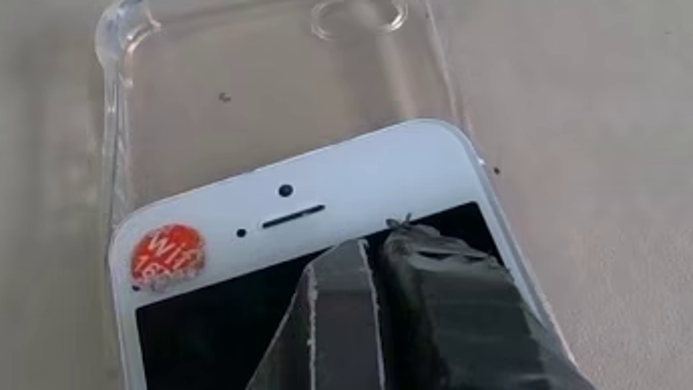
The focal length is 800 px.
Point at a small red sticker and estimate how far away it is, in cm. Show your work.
Pixel: (171, 252)
Edge pixels: (130, 269), (203, 241)
Size in pixels = √((203 − 130)² + (269 − 241)²) = 78 px
True size ≈ 1.1 cm
Distance = focal length × true size / size in pixels = 800 × 1.1 / 78 = 11.3 cm
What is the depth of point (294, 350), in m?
0.068
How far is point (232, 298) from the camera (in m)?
0.107
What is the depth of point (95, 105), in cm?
13.9
